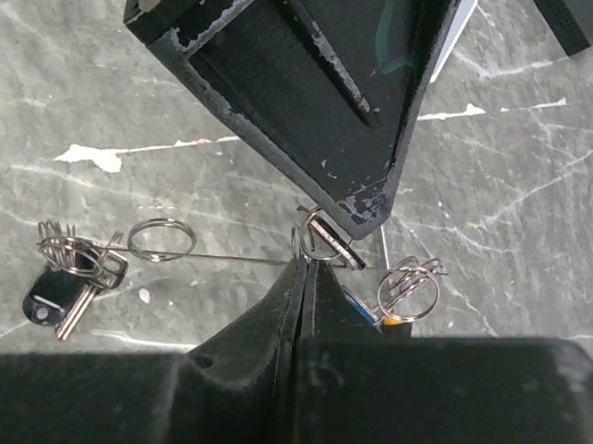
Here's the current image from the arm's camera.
How much farther away does the spot at (496, 210) sit than the spot at (261, 253)? Tell me briefly. 3.4 inches behind.
How much farther away does the spot at (84, 326) sit than the spot at (326, 0)? Tell me briefly. 7.2 inches behind.
How much farther away does the spot at (508, 191) sit than the spot at (278, 121)? Tell me briefly. 12.1 inches behind.
How far back from the lens is the spot at (555, 253)? Tell me briefly. Around 17.1 inches.
